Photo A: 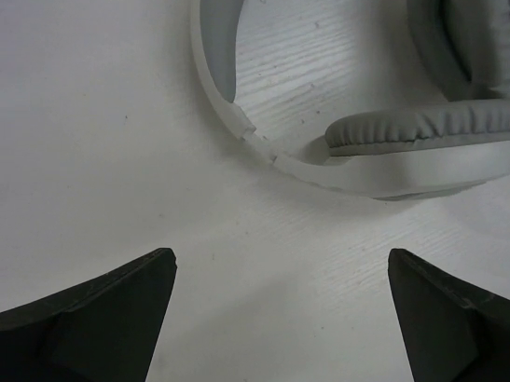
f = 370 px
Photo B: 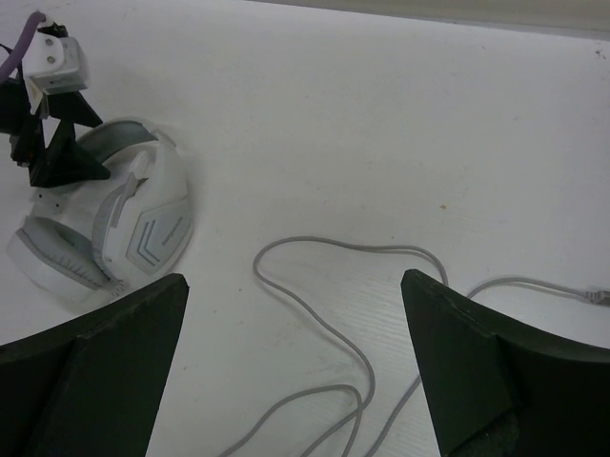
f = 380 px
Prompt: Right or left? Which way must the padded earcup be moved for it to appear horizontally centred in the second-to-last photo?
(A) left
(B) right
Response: (A)

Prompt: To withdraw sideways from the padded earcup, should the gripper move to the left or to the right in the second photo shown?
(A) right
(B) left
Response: (A)

